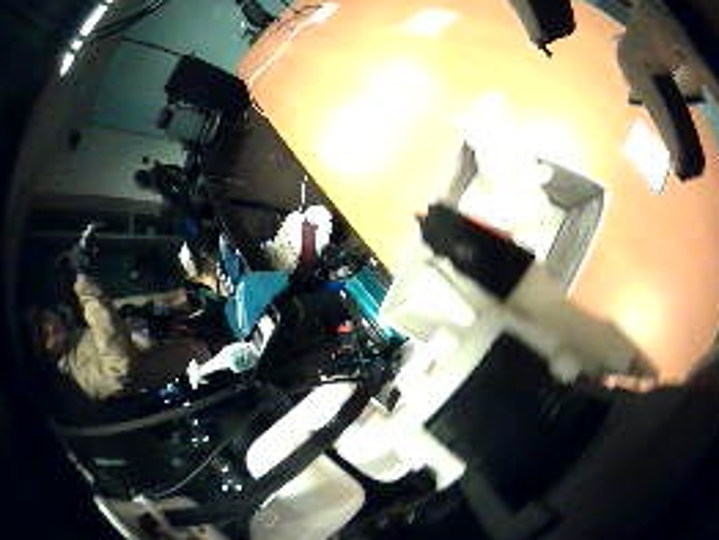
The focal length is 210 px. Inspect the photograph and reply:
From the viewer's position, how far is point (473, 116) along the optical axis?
0.357m

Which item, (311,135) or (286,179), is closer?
(311,135)

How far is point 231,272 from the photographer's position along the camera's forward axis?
26.94 inches

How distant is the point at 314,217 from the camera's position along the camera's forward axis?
4.249ft

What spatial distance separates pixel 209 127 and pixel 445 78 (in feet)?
10.909

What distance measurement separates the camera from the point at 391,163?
47.7 centimetres

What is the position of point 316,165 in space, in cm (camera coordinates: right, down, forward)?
(-14.2, -33.2, 61.1)

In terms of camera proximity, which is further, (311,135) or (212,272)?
(212,272)

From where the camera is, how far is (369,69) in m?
0.493

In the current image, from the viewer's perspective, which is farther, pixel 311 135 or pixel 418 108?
pixel 311 135

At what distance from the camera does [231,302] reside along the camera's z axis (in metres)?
0.674

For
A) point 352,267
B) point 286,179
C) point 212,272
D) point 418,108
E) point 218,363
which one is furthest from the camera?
point 286,179

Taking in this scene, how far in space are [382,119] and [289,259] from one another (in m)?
1.021

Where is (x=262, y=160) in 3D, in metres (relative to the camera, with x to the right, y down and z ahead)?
(-1.287, -1.382, 2.318)

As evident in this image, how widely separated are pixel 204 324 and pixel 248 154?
2749 mm

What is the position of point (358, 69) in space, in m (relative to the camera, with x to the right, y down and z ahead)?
(-0.024, -0.687, 0.516)

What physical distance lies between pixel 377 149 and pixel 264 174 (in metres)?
2.310

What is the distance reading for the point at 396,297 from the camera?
1.176 feet

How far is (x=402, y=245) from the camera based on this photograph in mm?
475

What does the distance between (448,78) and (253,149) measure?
116.07 inches

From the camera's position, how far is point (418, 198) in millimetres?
446

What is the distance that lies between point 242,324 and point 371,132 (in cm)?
71.4

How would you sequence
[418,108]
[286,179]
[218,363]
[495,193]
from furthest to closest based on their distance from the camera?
1. [286,179]
2. [218,363]
3. [418,108]
4. [495,193]
